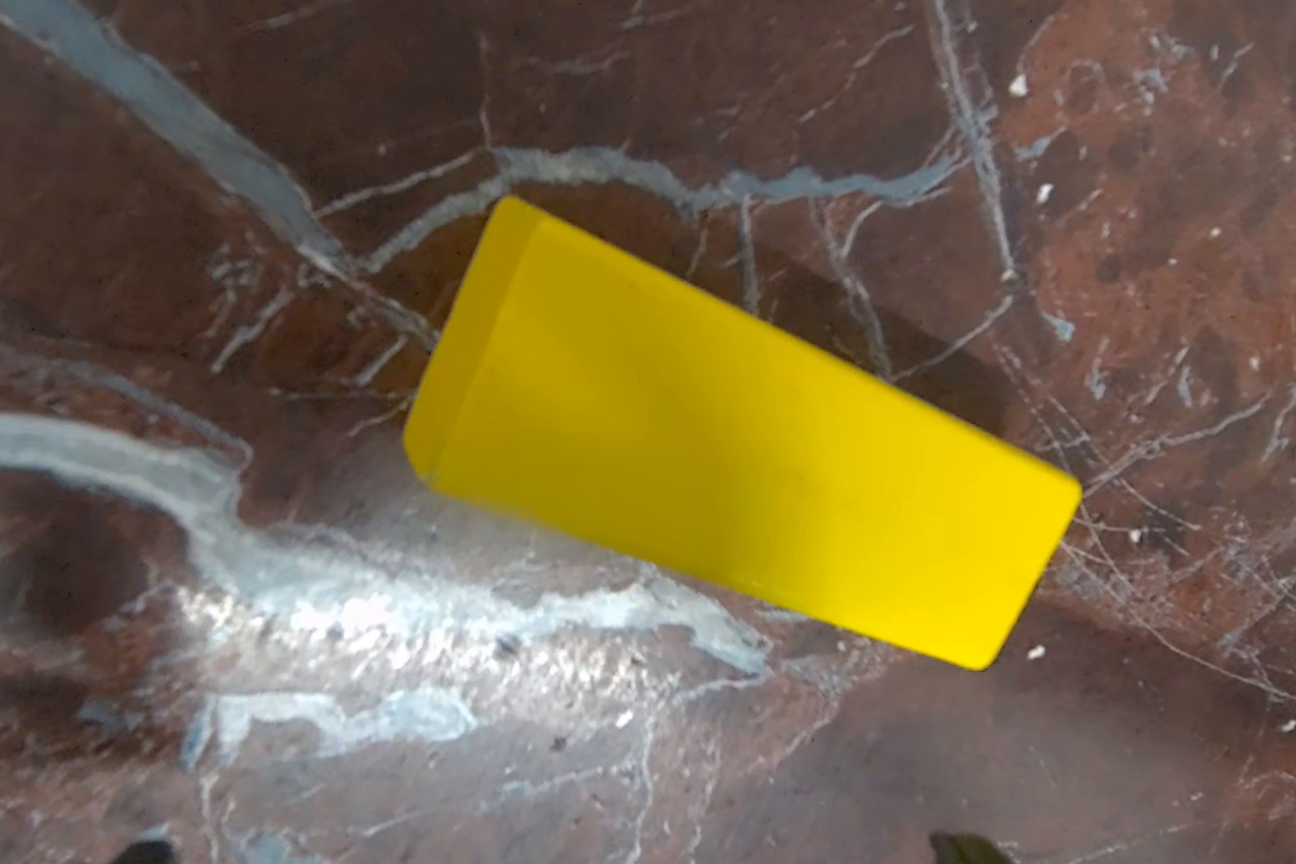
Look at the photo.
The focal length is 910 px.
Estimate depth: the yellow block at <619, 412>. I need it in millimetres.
99 mm
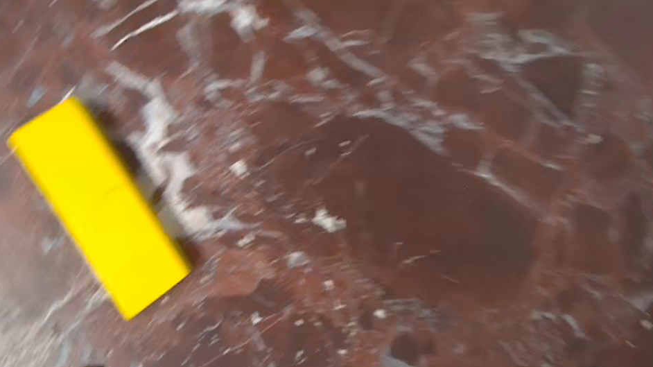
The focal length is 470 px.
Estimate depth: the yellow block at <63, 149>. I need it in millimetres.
205 mm
